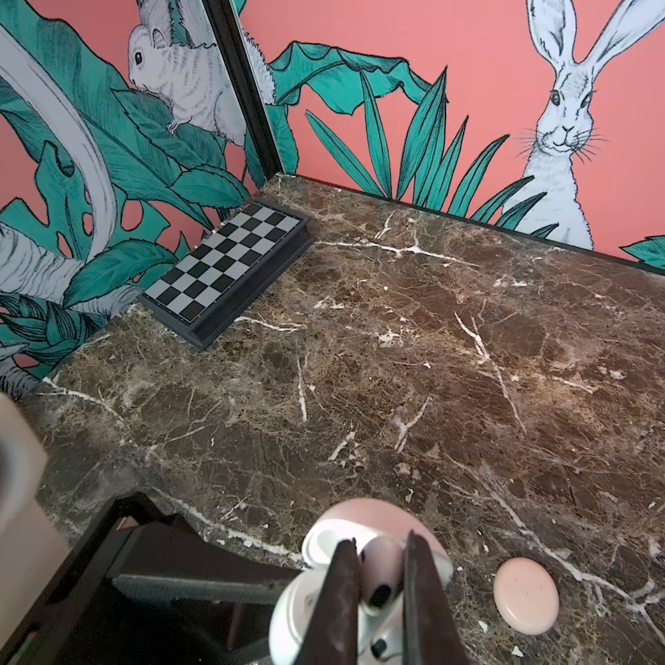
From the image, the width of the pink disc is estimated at 0.049 meters.
